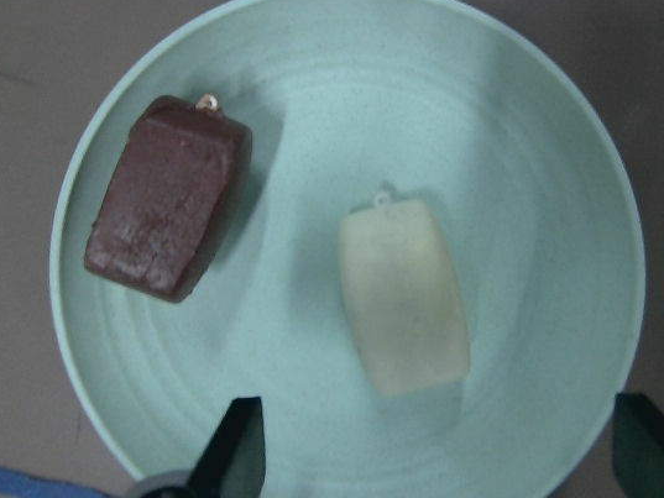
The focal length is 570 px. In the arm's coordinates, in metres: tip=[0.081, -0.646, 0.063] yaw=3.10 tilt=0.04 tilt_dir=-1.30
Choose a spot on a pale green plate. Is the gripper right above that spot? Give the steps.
Pale green plate: at (366, 84)
Where the gripper would land: (429, 374)
Gap right in the image ≈ -0.021 m
Gap up in the image ≈ 0.097 m
Image right, in the arm's axes = (cos(yaw), sin(yaw)) = (cos(3.10), sin(3.10)) = (-0.999, 0.042)
Image up, in the arm's axes = (-sin(yaw), cos(yaw)) = (-0.042, -0.999)
Move = gap right · image right + gap up · image up = -0.021 · (-0.999, 0.042) + 0.097 · (-0.042, -0.999) = (0.017, -0.098) m
Goal = tip + move = (0.081, -0.646) + (0.017, -0.098) = (0.098, -0.744) m
Distance to move = √(0.017² + (-0.098)²) = 0.099 m
Lined up (within 0.02 m)? 0.099 ≥ 0.02, so no
